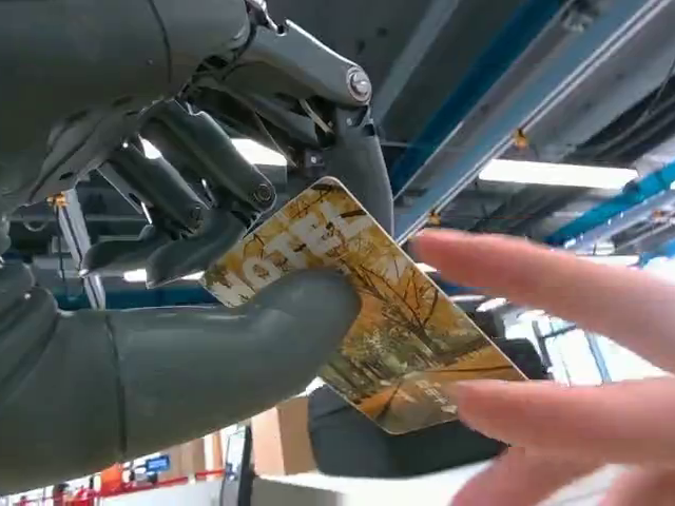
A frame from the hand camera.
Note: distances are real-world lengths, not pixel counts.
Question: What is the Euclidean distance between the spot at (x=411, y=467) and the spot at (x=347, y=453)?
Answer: 9.1 cm

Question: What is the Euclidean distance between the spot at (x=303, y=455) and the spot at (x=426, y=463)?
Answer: 37.6 cm

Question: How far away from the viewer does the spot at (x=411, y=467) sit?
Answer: 39.1 cm

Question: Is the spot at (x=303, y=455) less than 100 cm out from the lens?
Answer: yes

